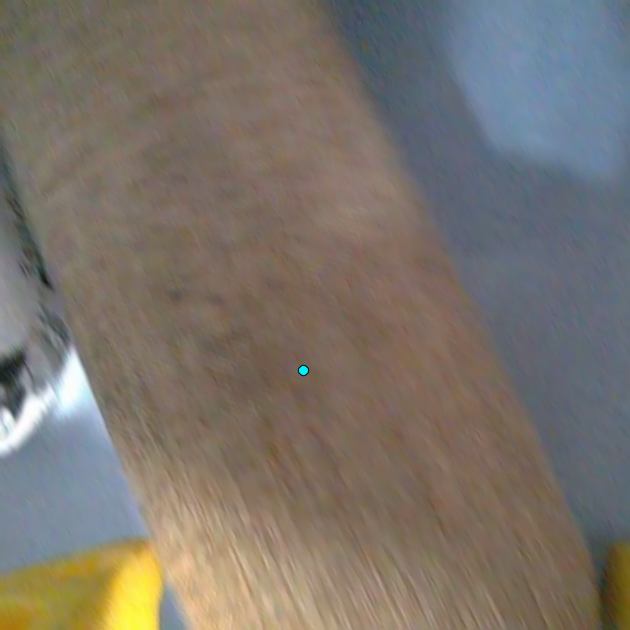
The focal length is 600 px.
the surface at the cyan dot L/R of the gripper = left
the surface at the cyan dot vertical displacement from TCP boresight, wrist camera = 3.4 cm up
